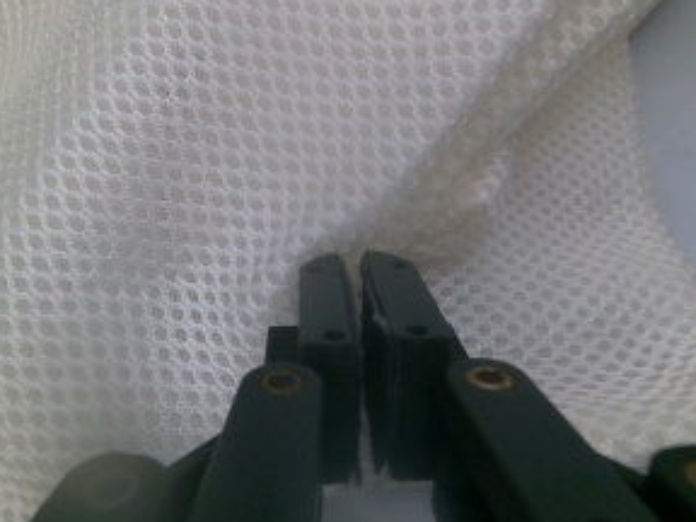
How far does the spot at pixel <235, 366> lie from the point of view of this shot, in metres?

Approximately 0.098 metres.

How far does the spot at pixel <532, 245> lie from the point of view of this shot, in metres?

Approximately 0.126 metres.

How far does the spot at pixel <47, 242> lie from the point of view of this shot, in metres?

Approximately 0.092 metres.

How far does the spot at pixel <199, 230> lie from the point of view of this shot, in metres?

Approximately 0.099 metres.

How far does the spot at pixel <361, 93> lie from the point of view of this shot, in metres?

Approximately 0.102 metres.

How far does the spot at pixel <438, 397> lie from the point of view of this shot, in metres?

Approximately 0.071 metres.

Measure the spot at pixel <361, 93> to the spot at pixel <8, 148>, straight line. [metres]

Approximately 0.073 metres.

